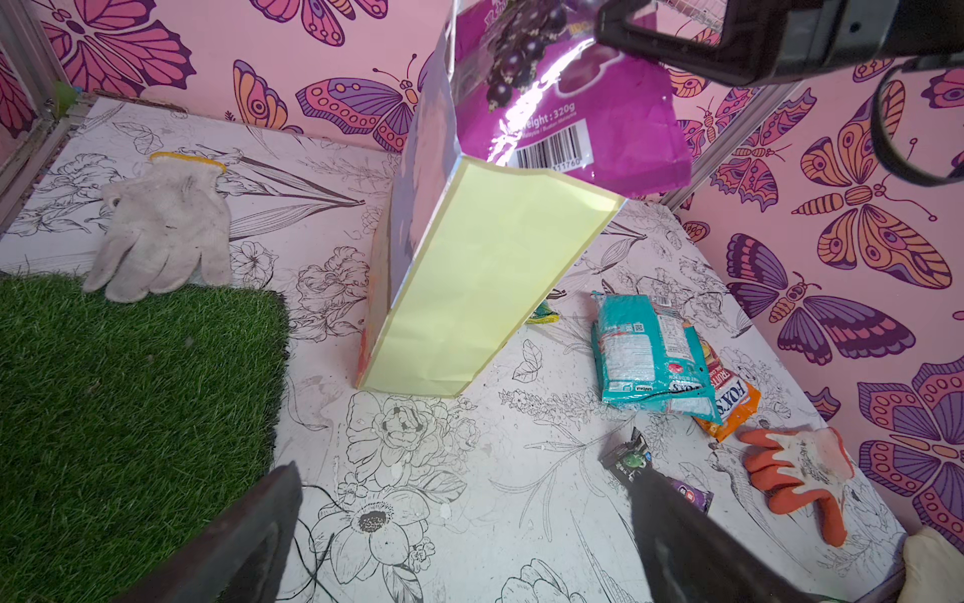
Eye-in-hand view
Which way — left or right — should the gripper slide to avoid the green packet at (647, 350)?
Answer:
left
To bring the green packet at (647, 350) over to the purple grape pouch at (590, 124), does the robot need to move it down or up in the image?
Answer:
up
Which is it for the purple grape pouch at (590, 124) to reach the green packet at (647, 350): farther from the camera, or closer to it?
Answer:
farther
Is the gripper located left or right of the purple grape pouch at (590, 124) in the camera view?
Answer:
left
